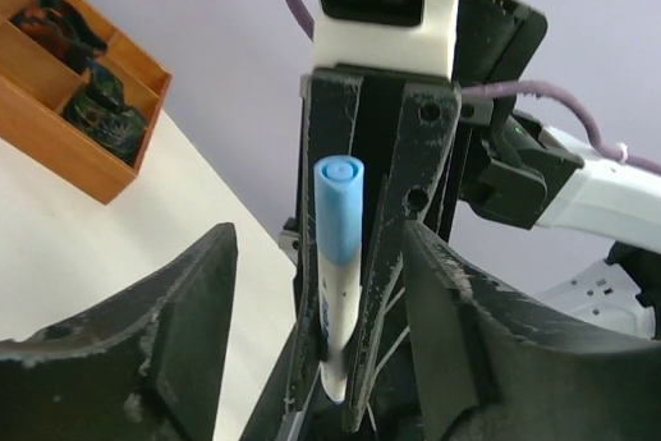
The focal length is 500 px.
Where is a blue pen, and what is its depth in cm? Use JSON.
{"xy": [336, 174], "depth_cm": 12.4}
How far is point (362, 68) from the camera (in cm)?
20.2
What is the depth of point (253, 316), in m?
0.563
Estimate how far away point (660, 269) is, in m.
0.414
